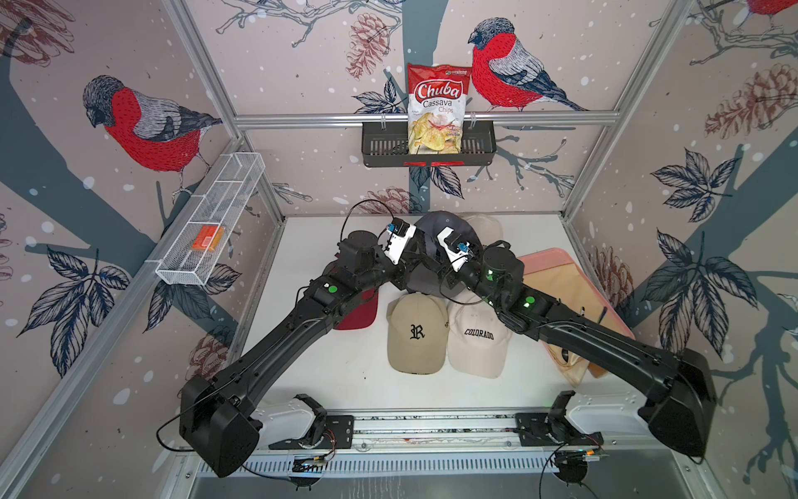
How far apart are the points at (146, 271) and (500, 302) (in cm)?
71.4
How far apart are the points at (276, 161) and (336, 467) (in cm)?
95.4
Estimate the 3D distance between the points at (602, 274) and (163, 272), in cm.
128.1
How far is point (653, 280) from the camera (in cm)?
85.2
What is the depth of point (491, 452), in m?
0.727
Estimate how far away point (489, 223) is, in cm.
108.1
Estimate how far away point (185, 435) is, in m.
0.425
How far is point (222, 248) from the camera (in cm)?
73.4
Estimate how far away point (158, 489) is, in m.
0.688
